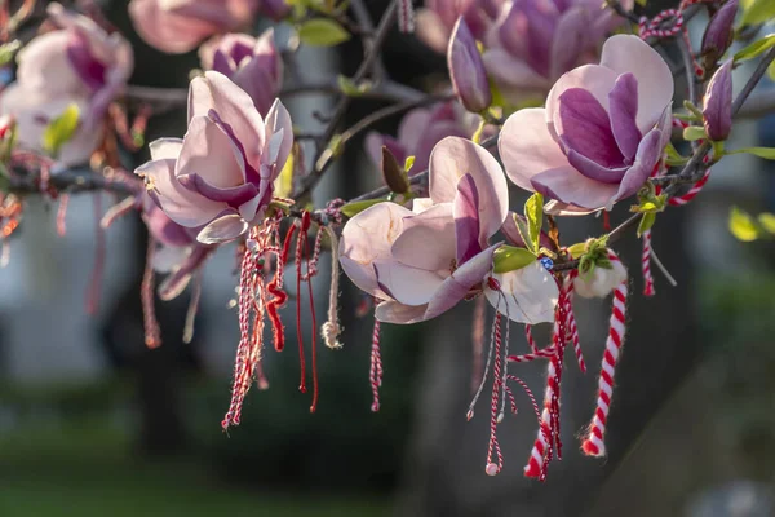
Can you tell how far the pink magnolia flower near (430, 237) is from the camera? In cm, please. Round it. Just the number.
92
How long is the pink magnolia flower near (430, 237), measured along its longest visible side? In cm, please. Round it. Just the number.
11
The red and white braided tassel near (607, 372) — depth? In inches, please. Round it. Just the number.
37
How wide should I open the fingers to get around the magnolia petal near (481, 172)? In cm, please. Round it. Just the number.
4
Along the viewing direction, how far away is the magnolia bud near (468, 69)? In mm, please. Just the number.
1043
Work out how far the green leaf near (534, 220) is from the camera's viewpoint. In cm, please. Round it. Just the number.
93
